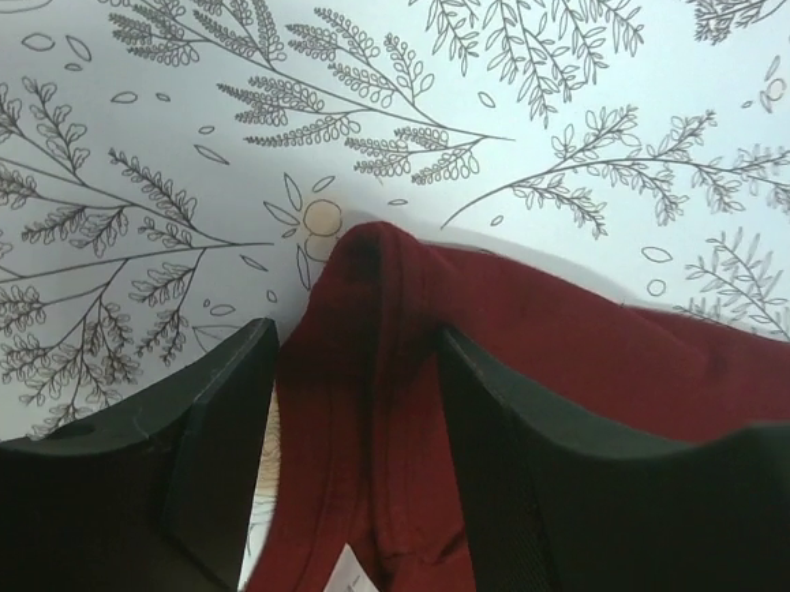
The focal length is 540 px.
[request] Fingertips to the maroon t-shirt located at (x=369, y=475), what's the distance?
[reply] 0.047 m
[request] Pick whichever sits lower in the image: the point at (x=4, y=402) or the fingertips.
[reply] the point at (x=4, y=402)
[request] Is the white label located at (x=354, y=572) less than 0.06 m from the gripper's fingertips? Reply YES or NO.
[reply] NO
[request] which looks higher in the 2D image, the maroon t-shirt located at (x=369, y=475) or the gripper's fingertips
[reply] the gripper's fingertips
